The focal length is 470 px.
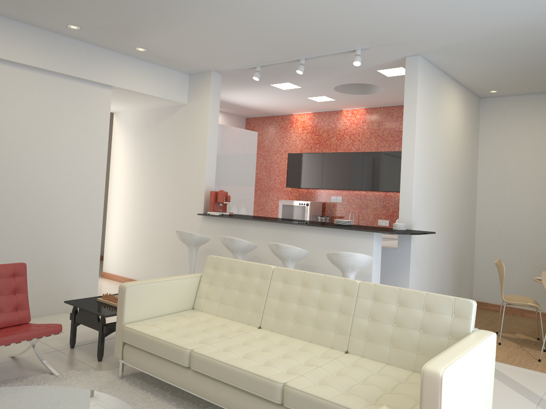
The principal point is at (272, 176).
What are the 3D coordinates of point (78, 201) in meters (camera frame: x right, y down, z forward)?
(-2.32, 0.29, 5.63)

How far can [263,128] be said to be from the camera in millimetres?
9968

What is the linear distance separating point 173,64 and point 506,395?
206 inches

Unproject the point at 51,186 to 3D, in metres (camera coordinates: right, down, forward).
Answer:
(-2.52, 0.11, 5.37)

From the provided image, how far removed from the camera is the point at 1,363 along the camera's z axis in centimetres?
389

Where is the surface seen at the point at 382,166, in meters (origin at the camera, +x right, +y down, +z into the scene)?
(1.81, -0.17, 7.84)

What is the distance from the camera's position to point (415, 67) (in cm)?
536

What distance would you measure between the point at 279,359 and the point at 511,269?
16.8ft

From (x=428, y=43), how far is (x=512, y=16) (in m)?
0.95

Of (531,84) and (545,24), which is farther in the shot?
(531,84)

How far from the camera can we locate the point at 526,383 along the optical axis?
13.4ft

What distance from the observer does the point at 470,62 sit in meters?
5.54

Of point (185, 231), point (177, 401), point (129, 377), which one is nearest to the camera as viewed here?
point (177, 401)

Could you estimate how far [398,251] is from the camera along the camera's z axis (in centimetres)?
534

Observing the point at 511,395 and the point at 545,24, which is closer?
the point at 511,395

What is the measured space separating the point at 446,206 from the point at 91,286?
458cm

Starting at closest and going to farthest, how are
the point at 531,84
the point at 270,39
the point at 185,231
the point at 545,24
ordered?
the point at 545,24 → the point at 270,39 → the point at 185,231 → the point at 531,84

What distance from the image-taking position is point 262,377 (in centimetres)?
277

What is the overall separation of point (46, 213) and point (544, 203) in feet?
21.4

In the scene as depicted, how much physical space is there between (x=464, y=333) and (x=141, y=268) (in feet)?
17.7

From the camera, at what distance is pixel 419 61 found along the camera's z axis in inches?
210

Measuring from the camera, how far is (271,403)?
2739mm

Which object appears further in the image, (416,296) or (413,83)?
(413,83)
